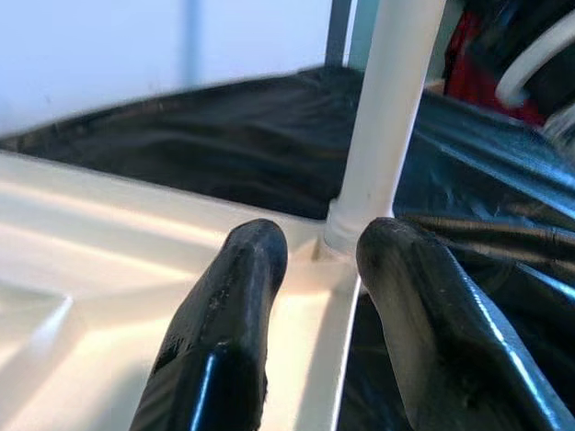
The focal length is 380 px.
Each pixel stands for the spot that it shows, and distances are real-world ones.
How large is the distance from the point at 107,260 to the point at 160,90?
0.41 m

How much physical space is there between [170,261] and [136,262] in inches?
0.87

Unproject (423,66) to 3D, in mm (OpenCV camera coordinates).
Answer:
(74, -81, 200)

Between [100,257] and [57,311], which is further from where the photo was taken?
[100,257]

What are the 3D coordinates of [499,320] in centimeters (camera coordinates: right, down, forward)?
(3.5, 1.7, 6.0)

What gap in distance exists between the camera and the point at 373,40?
204 millimetres

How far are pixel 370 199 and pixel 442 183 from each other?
0.716 ft

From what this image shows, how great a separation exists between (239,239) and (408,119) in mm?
167

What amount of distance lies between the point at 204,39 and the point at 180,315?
62.0 cm

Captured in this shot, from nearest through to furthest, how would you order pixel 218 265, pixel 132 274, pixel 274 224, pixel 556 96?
1. pixel 218 265
2. pixel 274 224
3. pixel 556 96
4. pixel 132 274

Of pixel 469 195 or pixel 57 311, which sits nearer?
pixel 57 311

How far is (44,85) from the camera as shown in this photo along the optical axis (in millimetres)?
460

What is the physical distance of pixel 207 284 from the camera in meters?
0.07

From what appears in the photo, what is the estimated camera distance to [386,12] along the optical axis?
19.1cm

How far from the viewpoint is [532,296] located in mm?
263

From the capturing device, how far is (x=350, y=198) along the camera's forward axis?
9.63 inches

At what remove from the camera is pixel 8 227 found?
0.27 metres

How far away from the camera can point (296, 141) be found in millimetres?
458

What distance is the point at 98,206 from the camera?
28.4 centimetres

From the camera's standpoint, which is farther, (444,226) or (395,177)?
(444,226)

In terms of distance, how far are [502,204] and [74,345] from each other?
15.87 inches

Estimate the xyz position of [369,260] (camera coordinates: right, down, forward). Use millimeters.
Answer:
(21, 11, 93)

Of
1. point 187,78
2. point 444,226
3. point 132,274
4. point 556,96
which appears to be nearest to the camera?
point 556,96
